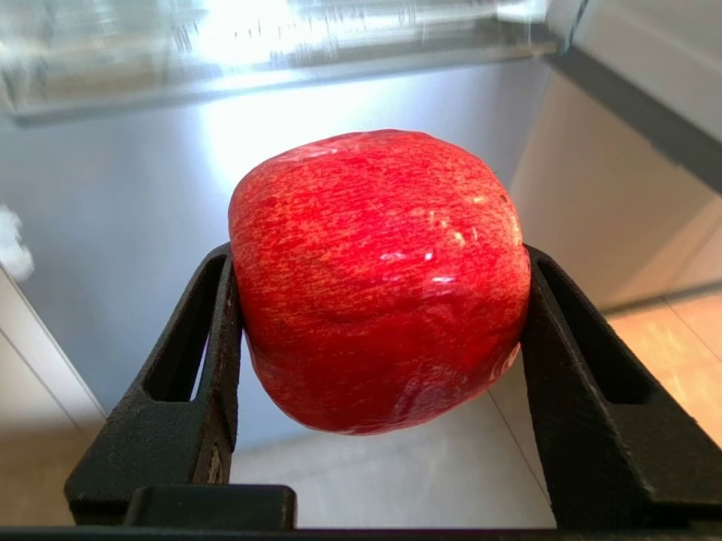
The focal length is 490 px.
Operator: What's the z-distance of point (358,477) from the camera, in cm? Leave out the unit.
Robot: 98.6
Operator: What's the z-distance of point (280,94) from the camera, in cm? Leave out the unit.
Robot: 46.2
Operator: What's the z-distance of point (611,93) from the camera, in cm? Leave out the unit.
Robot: 38.3
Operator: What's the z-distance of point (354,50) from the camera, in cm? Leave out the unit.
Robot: 48.3
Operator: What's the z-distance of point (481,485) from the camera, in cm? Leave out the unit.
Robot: 99.5
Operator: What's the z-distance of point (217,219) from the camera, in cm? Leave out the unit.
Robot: 53.8
